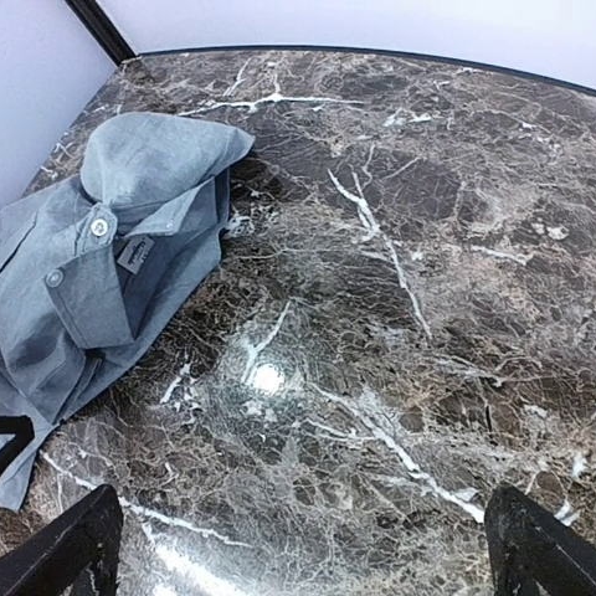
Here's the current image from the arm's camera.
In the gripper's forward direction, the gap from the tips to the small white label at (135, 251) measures 24.8 centimeters.
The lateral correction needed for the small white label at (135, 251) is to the left.
